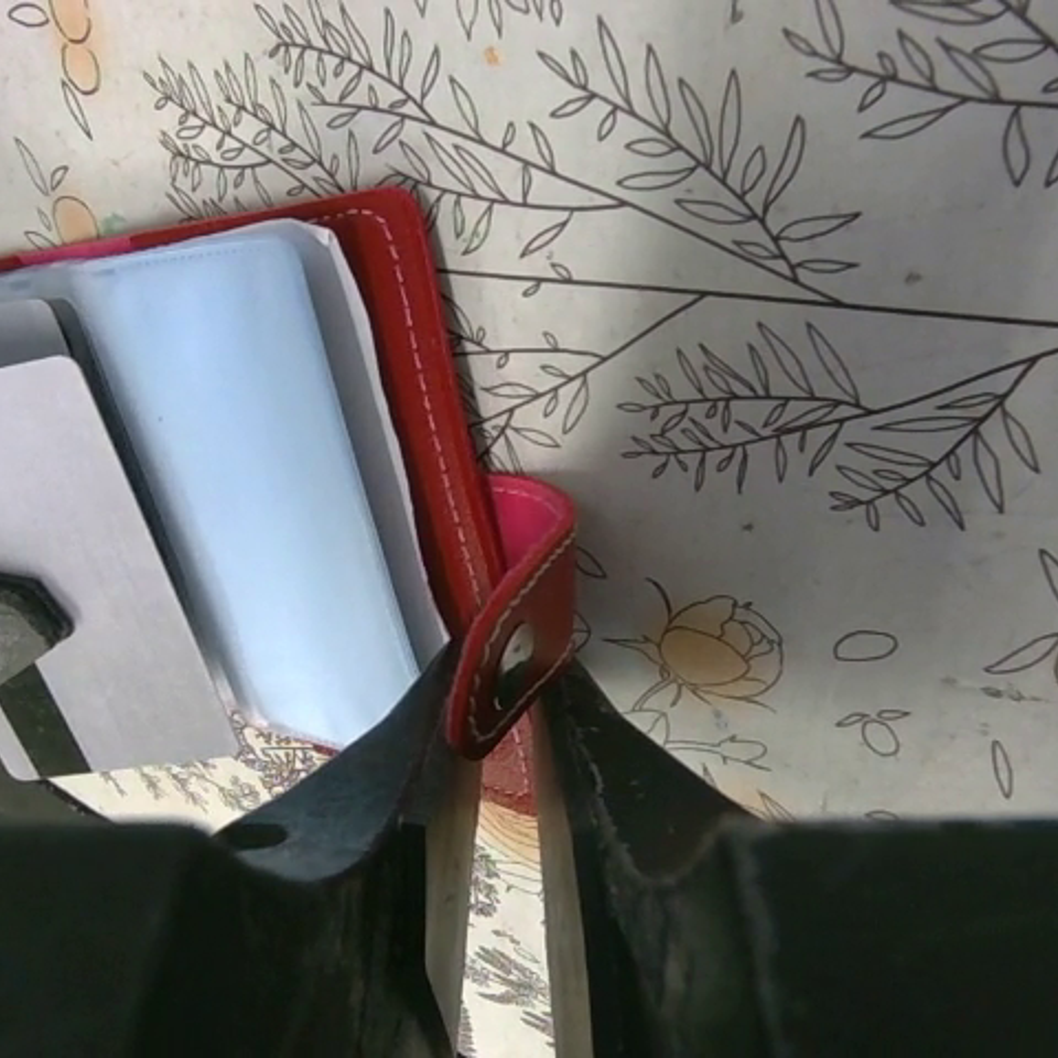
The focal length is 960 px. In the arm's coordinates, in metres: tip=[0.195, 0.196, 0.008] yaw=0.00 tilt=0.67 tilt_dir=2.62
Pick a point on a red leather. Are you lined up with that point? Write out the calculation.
Red leather: pixel (472, 538)
Going straight down, the gripper lands at: (526, 638)
Error right in the picture: about -0.005 m
Error up in the picture: about 0.020 m
Picture right, in the arm's axes = (cos(yaw), sin(yaw)) = (cos(0.00), sin(0.00)) = (1.000, 0.000)
Picture up, in the arm's axes = (-sin(yaw), cos(yaw)) = (0.000, 1.000)
Move = error right * picture right + error up * picture up = -0.005 * (1.000, 0.000) + 0.020 * (0.000, 1.000) = (-0.005, 0.020) m
New position = tip + move = (0.195, 0.196) + (-0.005, 0.020) = (0.190, 0.216) m
Length of the move = sqrt((-0.005)^2 + 0.020^2) = 0.021 m
Lined up (within 0.02 m)? 0.021 >= 0.02, so no
